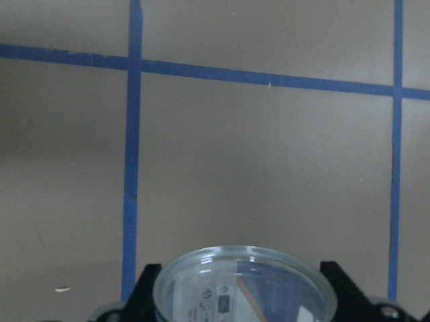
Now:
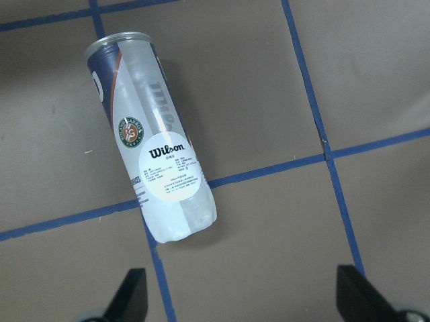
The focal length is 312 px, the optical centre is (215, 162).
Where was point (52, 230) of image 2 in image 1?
out of view
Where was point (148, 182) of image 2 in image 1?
out of view
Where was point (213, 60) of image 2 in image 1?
[288, 187]
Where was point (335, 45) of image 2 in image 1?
out of view
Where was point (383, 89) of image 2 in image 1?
out of view
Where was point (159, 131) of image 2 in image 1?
out of view
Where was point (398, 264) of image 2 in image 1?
out of view
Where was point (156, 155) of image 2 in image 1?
out of view
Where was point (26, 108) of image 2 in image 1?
out of view
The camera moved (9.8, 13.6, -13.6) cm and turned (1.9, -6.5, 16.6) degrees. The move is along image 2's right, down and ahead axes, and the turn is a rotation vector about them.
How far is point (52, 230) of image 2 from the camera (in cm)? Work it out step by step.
Match in image 1: out of view, so can't triangulate
Depth by eye: about 35.4 cm
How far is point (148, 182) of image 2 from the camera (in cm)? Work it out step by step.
Match in image 1: out of view, so can't triangulate
Depth by eye: about 30.2 cm
